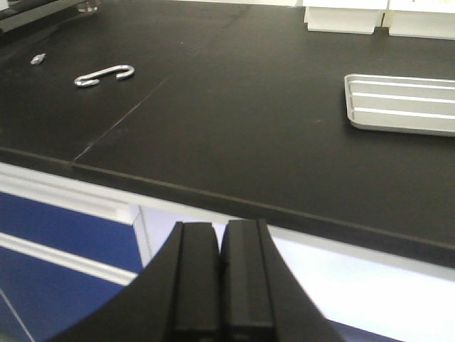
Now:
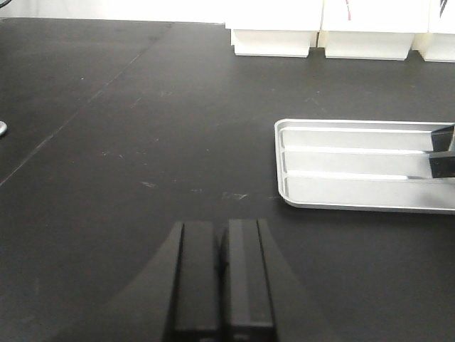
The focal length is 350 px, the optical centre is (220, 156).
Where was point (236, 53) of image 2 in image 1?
[308, 28]
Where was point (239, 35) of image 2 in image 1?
[313, 13]
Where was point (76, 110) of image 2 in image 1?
[182, 63]
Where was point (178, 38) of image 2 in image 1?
[257, 17]
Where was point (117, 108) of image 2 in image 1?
[214, 63]
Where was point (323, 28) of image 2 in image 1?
[390, 8]
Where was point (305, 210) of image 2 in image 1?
[366, 131]
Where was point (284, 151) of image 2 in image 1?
[351, 96]
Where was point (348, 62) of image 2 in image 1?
[409, 39]
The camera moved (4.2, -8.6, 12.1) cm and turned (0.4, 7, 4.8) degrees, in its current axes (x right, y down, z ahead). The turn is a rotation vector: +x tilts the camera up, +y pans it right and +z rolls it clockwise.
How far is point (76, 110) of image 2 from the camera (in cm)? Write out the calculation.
Same point in image 1: (182, 63)
Lens distortion: small
Corrected for the turn = (182, 63) rotated by (-0.4, -7, -4.8) degrees = (130, 69)
Parallax in x = 130 - 76 = 54 px
Pixels from centre = 130 - 220 = -90 px
Depth = (focal length × move right - pixels from centre × move ahead) / parallax = (350 × 4.2 - (-90) × 12.1) / 54 = (1470 - (-1089)) / 54 = 2559 / 54 = 47.4 cm
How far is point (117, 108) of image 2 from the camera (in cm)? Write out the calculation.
Same point in image 1: (214, 63)
Lens distortion: small
Corrected for the turn = (214, 63) rotated by (-0.4, -7, -4.8) degrees = (163, 67)
Parallax in x = 163 - 117 = 46 px
Pixels from centre = 163 - 220 = -57 px
Depth = (focal length × move right - pixels from centre × move ahead) / parallax = (350 × 4.2 - (-57) × 12.1) / 46 = (1470 - (-689.7)) / 46 = 2159.7 / 46 = 46.9 cm
